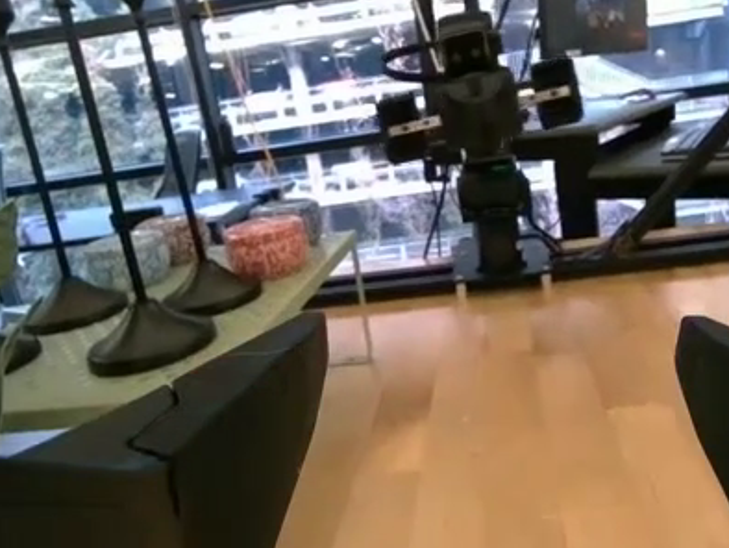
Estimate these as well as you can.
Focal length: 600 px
<question>left or right of the jaws: the black candle stick holder @ (213, 291)
Answer in a sentence.</question>
<answer>Horizontally, the black candle stick holder @ (213, 291) is offset from the gripper to the left.</answer>
<question>How far is the black candle stick holder @ (213, 291) in front of your fingers, counting only the gripper's forward direction? Answer in a sentence.</question>
<answer>The approach depth from the fingertips to the black candle stick holder @ (213, 291) is about 0.272 metres.</answer>
